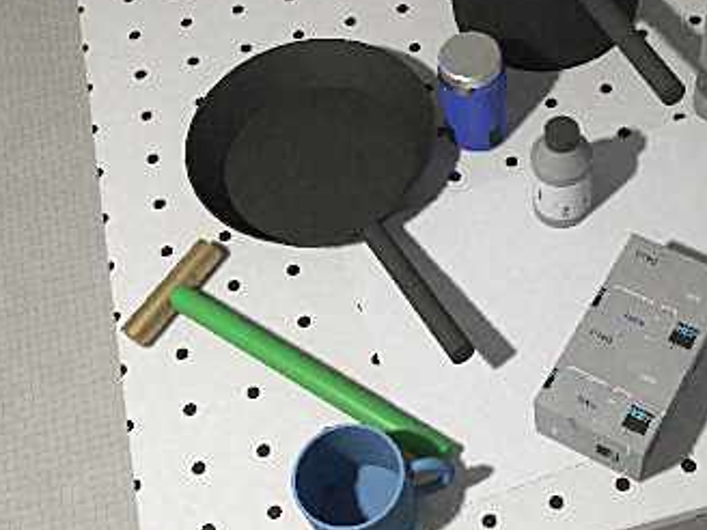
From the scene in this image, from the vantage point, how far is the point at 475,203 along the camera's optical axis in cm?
100.9

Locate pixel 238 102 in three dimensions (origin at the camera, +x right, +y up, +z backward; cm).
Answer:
(-11.2, 16.0, -109.2)

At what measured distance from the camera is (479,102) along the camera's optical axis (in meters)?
0.973

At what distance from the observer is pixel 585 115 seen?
1043mm

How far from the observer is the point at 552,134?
0.897 metres

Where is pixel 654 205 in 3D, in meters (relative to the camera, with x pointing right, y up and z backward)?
(0.279, 0.056, -0.974)

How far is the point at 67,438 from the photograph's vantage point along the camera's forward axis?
1.810 meters

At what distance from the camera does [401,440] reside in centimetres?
87.6

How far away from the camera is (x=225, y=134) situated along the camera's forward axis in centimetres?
108.4

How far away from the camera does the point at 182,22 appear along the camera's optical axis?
1.194m

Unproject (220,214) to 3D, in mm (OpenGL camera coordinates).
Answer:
(-120, 45, -1005)

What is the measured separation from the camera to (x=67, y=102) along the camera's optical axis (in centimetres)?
219.4
